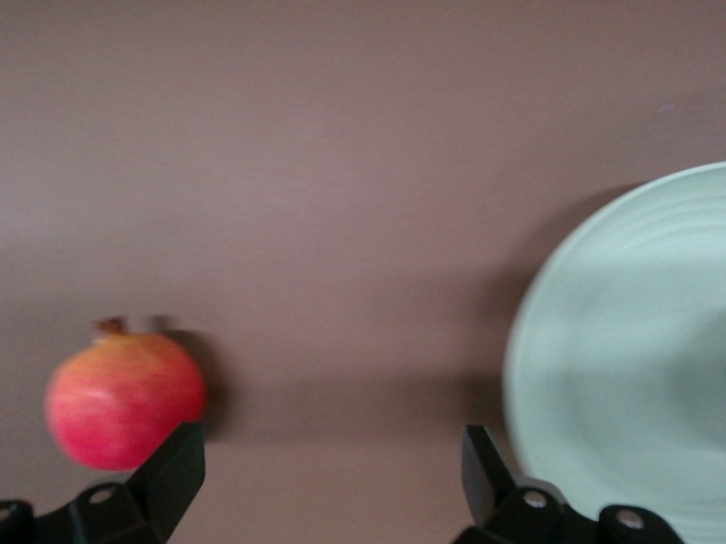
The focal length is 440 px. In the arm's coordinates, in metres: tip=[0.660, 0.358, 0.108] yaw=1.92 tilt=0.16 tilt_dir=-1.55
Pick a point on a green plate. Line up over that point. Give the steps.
Green plate: pixel (616, 367)
Where the gripper would land: (373, 359)
Gap right in the picture ≈ 0.139 m
Gap up in the picture ≈ -0.001 m
Picture right, in the arm's axes = (cos(yaw), sin(yaw)) = (cos(1.92), sin(1.92)) = (-0.342, 0.940)
Picture up, in the arm's axes = (-sin(yaw), cos(yaw)) = (-0.940, -0.342)
Move = gap right × picture right + gap up × picture up = 0.139 × (-0.342, 0.940) + (-0.001) × (-0.940, -0.342) = (-0.047, 0.131) m
Target = tip + move = (0.660, 0.358) + (-0.047, 0.131) = (0.613, 0.489) m
Distance to move = √((-0.047)² + 0.131²) = 0.139 m
Lined up to begin with (within 0.02 m)? 0.139 ≥ 0.02, so no
